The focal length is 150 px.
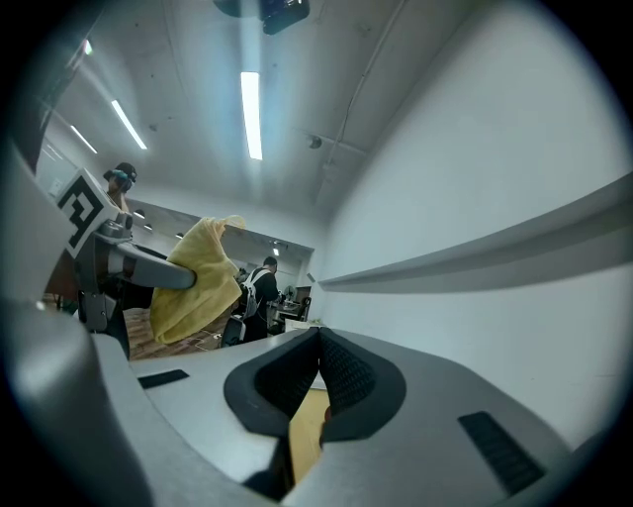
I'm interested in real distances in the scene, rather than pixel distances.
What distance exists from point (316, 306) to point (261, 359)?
271.5 cm

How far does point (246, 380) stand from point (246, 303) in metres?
1.652

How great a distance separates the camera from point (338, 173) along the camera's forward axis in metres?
2.193

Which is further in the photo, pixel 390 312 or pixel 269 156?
pixel 269 156

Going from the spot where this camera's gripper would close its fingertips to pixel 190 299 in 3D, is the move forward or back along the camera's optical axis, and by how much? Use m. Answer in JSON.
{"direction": "forward", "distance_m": 0.037}

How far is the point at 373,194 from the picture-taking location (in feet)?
4.327

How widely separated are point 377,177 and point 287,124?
1.265 metres

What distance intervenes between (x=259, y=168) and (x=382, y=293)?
8.349ft

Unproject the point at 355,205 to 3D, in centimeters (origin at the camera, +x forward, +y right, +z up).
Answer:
(177.2, 45.5, 59.6)

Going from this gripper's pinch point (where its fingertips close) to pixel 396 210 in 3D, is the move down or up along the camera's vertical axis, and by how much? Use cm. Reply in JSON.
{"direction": "up", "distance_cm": 33.9}

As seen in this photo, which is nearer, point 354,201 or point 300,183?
point 354,201

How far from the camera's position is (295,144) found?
173.0cm

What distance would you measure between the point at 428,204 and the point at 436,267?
0.329 m

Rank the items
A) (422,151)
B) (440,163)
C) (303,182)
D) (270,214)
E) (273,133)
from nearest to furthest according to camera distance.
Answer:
(440,163)
(422,151)
(273,133)
(303,182)
(270,214)

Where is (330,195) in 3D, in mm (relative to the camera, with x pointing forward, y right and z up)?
(2733, 231, 1107)

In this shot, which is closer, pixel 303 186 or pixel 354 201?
pixel 354 201

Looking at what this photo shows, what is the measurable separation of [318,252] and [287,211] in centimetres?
106.6

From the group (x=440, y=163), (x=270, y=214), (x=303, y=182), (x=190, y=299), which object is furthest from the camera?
(x=270, y=214)

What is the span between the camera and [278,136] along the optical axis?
5.319 ft

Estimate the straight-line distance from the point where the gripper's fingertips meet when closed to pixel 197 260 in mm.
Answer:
162

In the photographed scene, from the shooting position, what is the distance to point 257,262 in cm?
372.5

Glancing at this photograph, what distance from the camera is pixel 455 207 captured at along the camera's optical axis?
45.9 cm

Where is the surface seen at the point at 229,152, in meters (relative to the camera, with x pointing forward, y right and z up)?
(1.879, -1.395, 1.598)

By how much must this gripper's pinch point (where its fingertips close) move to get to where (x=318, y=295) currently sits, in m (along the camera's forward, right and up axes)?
(2.601, 0.011, -0.724)

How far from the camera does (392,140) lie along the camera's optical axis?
3.683 ft

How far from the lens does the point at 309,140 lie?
5.043 feet

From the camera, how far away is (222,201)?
2708 millimetres
